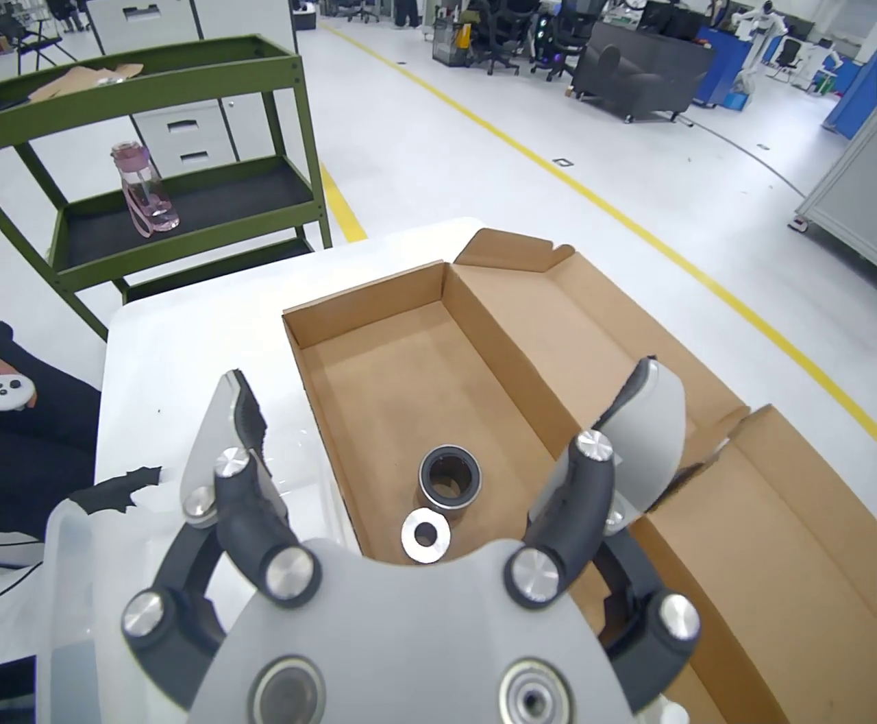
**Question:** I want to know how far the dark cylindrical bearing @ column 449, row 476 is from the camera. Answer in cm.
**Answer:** Estimated at 29.4 centimeters.

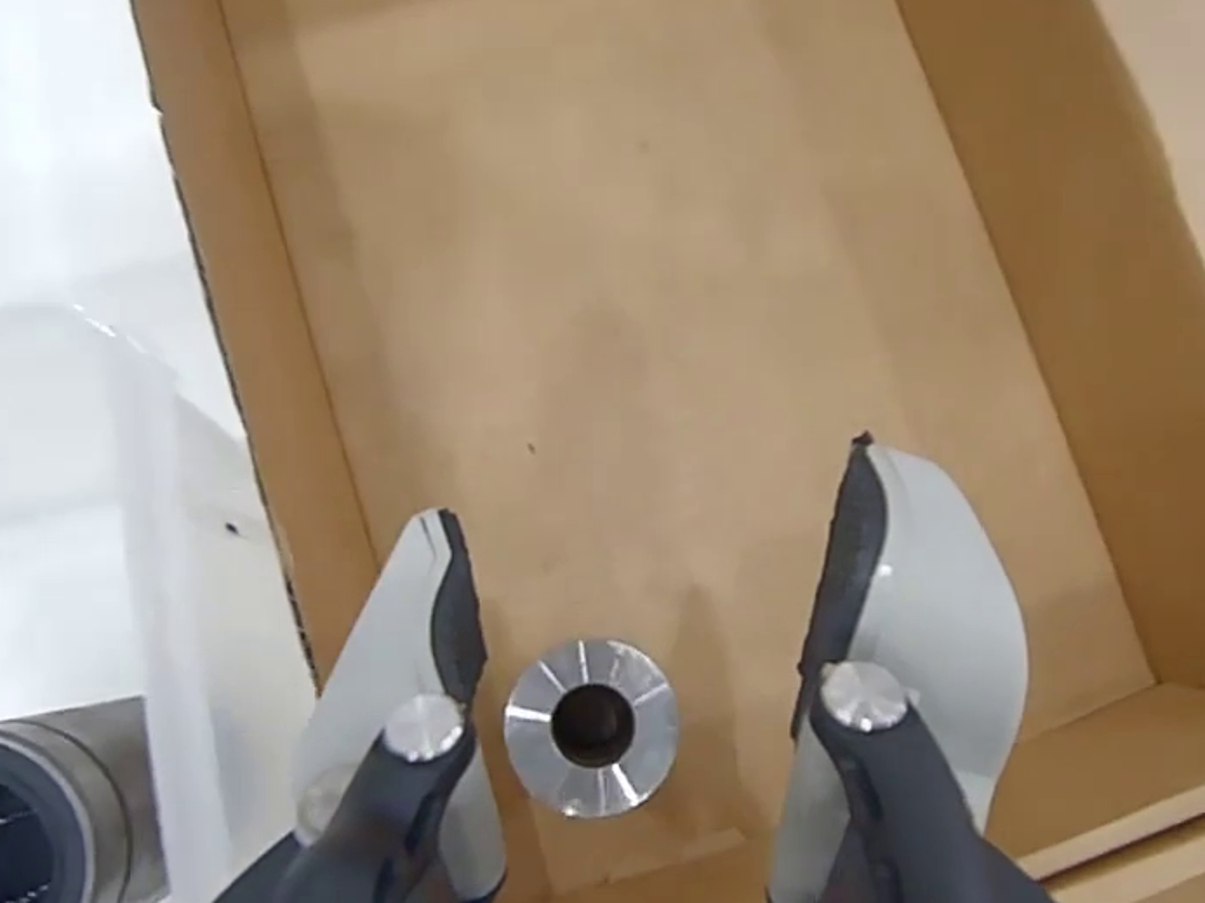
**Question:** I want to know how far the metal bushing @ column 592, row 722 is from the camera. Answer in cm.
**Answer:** Estimated at 18.3 centimeters.

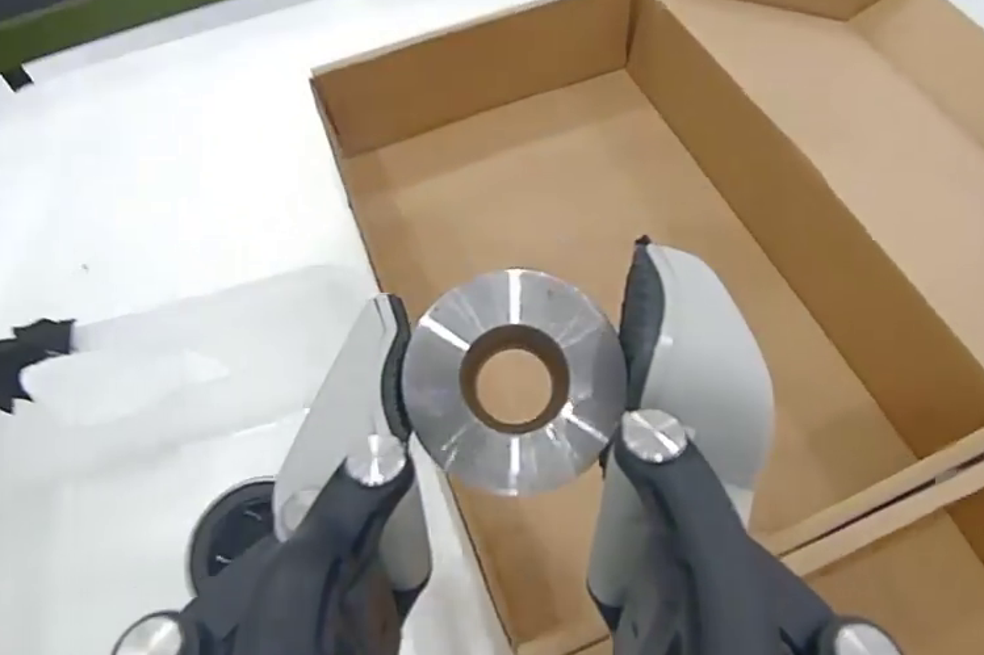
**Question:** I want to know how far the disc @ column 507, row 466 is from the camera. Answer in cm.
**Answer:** Estimated at 10.8 centimeters.

